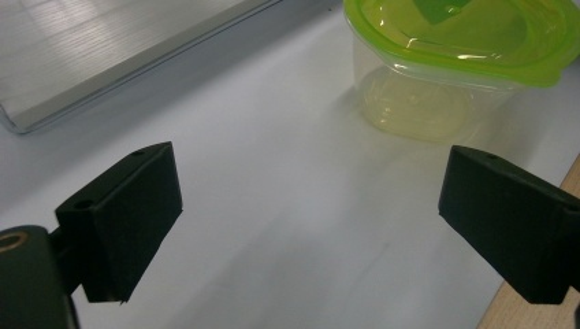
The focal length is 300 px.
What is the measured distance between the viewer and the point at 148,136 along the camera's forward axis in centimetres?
17.7

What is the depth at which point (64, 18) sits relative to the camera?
0.224 m

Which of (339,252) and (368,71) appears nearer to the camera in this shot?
(339,252)

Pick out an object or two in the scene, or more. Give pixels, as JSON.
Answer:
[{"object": "container", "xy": [457, 47]}]

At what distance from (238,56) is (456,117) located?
0.154 m

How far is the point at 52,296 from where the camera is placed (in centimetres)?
4.8

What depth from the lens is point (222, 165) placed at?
0.165m

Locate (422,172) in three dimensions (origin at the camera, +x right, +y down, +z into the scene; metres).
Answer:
(0.072, 0.004, 0.162)

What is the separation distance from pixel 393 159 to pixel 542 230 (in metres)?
0.104

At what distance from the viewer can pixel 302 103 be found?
192 millimetres

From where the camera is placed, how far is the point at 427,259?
0.135m

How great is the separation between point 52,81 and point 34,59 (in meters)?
0.030

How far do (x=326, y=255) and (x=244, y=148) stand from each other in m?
0.076

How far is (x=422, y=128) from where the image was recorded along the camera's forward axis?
0.179 metres

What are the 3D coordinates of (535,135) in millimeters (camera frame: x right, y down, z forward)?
(147, -18, 176)

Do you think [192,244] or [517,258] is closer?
[517,258]

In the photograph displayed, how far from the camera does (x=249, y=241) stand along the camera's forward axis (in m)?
0.140

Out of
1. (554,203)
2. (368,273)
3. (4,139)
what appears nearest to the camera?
(554,203)
